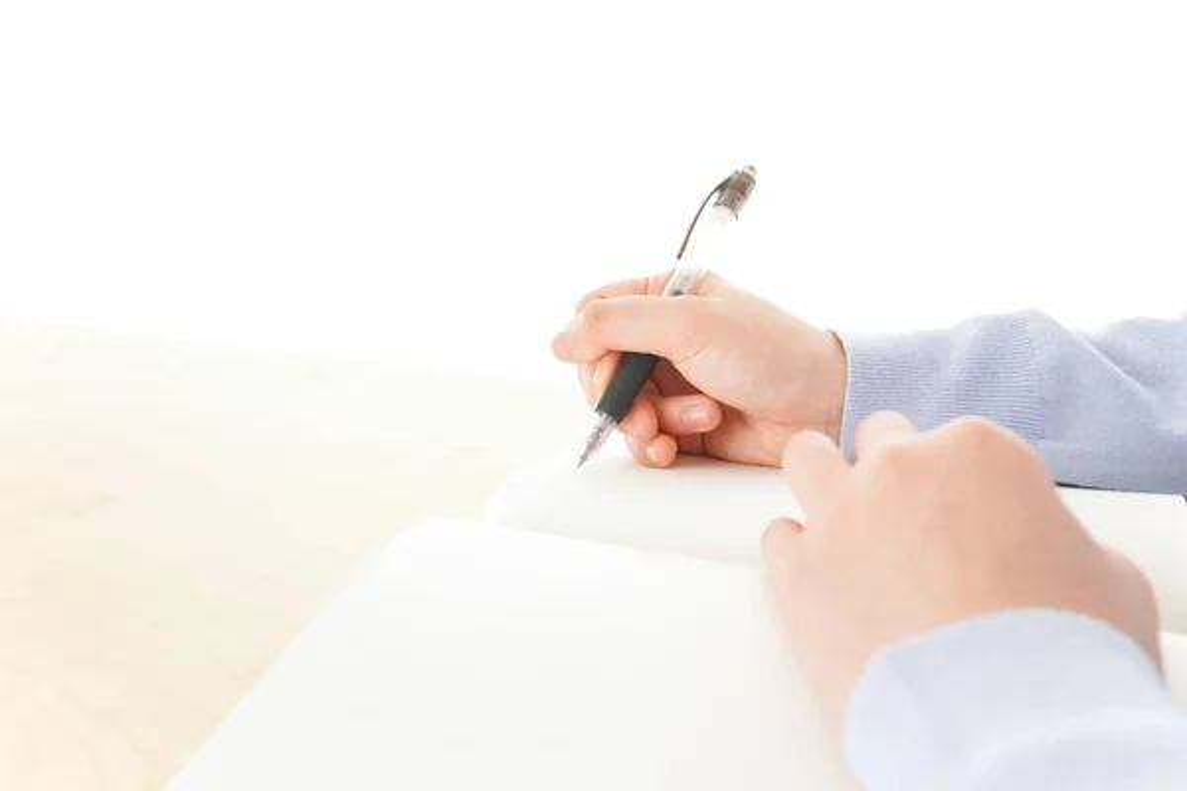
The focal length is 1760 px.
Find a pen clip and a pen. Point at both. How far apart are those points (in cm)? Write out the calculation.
Pen clip: pixel (732, 202), depth ≈ 65.2 cm
Pen: pixel (677, 285), depth ≈ 64.4 cm
Gap across the image ≈ 3.8 cm
Depth gap = 65.2 − 64.4 = 0.8 cm
Total distance = √(gap across the image² + depth gap²) = √(3.8² + 0.8²) = 3.9 cm
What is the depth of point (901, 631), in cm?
42.7
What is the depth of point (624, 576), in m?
0.485
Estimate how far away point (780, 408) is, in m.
0.620
